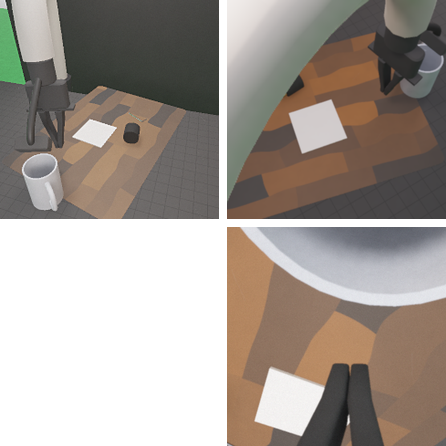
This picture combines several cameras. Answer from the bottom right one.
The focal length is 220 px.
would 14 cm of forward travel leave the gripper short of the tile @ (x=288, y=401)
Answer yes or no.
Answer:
no
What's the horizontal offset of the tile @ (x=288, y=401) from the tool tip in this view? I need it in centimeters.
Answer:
7.6 cm to the left
